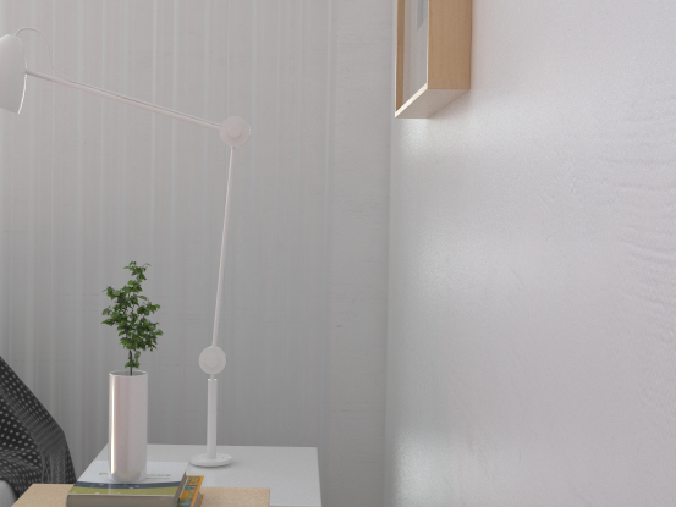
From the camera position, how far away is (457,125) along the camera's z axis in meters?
1.36

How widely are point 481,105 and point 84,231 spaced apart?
52.2 inches

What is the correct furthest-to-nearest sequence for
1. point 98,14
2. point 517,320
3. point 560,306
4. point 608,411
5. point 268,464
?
1. point 98,14
2. point 268,464
3. point 517,320
4. point 560,306
5. point 608,411

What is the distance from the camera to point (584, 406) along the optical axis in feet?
2.47

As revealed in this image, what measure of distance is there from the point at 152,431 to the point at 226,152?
2.05 feet

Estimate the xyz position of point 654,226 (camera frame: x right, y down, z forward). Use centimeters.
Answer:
(18, -2, 61)

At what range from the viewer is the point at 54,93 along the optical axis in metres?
2.29

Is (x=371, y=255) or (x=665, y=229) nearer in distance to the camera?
(x=665, y=229)

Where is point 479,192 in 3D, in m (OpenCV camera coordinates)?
(0.15, -0.07, 1.19)

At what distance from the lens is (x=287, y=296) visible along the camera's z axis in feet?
7.54

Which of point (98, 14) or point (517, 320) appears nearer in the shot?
point (517, 320)

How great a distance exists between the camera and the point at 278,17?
227 cm

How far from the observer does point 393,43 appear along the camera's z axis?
7.68 ft

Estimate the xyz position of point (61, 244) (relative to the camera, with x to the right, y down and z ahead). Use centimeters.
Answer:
(-59, -2, 228)

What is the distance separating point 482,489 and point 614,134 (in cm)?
57

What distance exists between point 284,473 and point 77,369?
66 centimetres

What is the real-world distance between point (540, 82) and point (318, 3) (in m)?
1.44

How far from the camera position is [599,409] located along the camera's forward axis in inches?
28.2

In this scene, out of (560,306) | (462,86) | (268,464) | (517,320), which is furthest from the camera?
(268,464)

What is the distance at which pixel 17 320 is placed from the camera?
2.28 meters

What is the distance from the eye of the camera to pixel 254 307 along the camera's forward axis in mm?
2330

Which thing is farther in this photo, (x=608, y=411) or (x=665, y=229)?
(x=608, y=411)

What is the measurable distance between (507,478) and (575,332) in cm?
28
